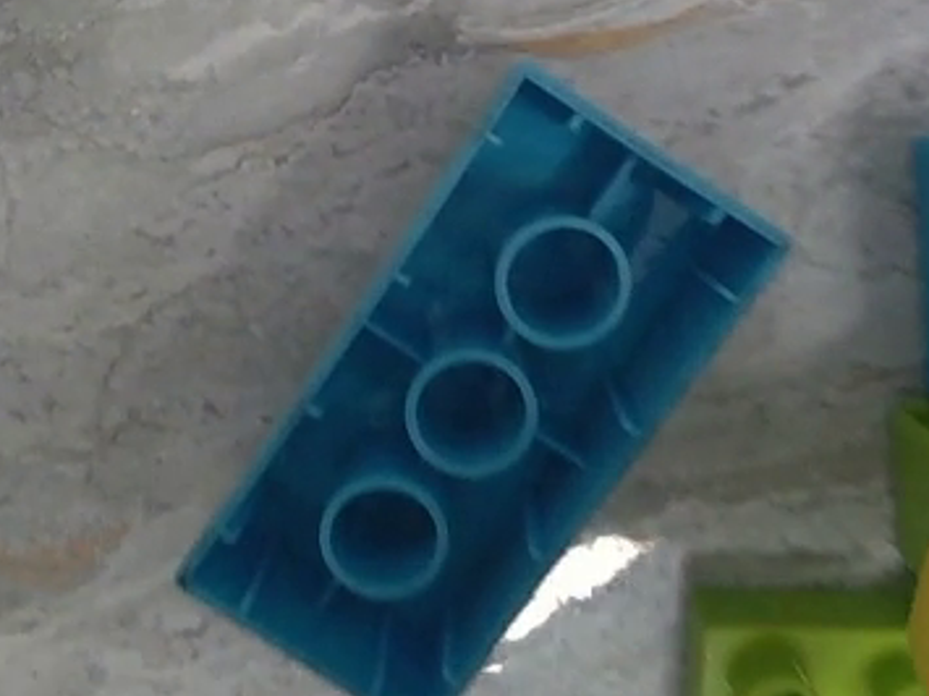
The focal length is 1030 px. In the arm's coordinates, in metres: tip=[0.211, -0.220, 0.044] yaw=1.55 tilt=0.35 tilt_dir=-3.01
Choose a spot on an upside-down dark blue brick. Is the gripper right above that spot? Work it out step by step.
Upside-down dark blue brick: at (482, 393)
Where the gripper would land: (438, 532)
Offset right in the image ≈ 0.005 m
Offset up in the image ≈ 0.014 m
Image right, in the arm's axes = (cos(yaw), sin(yaw)) = (cos(1.55), sin(1.55)) = (0.021, 1.000)
Image up, in the arm's axes = (-sin(yaw), cos(yaw)) = (-1.000, 0.021)
Move = offset right × image right + offset up × image up = 0.005 × (0.021, 1.000) + 0.014 × (-1.000, 0.021) = (-0.014, 0.005) m
New position = tip + move = (0.211, -0.220) + (-0.014, 0.005) = (0.197, -0.215) m
Length of the move = √((-0.014)² + 0.005²) = 0.015 m
Lined up (within 0.02 m)? 0.015 < 0.02, so yes
